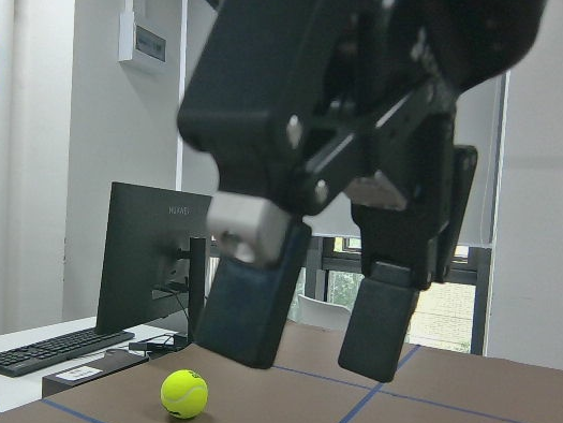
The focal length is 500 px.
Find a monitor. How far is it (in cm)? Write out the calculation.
Pixel: (147, 250)
Edges: (149, 321), (164, 189)
Apparent span = sqrt((164 - 149)^2 + (321 - 189)^2) = 133 px
Actual span: about 31.7 cm
Depth = focal length * actual span / apparent span = 500 * 31.7 / 133 = 119.2 cm
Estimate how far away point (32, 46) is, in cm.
243.7
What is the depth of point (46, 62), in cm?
240.1
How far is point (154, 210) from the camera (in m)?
1.16
